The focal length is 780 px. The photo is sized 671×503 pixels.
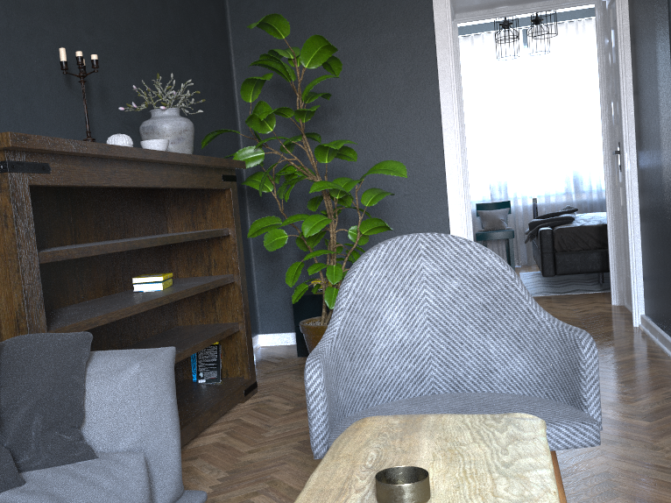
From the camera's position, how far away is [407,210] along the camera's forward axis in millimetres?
5074

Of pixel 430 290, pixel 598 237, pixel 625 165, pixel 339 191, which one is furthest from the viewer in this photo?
pixel 598 237

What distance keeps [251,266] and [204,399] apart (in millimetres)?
1909

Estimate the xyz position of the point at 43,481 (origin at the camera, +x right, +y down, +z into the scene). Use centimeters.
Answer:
(-57, 45, 150)

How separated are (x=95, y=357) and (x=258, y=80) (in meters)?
2.52

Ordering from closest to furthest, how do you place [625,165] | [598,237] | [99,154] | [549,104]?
[99,154]
[625,165]
[598,237]
[549,104]

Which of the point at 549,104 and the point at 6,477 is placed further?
the point at 549,104

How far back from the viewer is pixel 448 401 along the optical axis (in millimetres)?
1831

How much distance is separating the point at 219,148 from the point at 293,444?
2.43 meters

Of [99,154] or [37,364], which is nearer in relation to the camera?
[37,364]

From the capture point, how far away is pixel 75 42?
130 inches

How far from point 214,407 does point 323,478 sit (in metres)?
2.43

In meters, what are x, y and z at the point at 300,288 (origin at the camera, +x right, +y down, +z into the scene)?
(-0.18, 0.20, 4.08)

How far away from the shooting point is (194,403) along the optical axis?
3.43m

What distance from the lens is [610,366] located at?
150 inches

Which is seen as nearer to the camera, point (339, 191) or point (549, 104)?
point (339, 191)

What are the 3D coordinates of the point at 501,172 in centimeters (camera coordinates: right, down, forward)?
(198, -94, 934)

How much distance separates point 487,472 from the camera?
3.18 feet

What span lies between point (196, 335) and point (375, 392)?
183 cm

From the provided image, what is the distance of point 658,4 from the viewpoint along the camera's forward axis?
12.6ft

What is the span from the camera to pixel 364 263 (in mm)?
1926

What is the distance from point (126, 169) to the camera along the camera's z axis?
2.74 metres

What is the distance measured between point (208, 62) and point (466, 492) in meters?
4.27
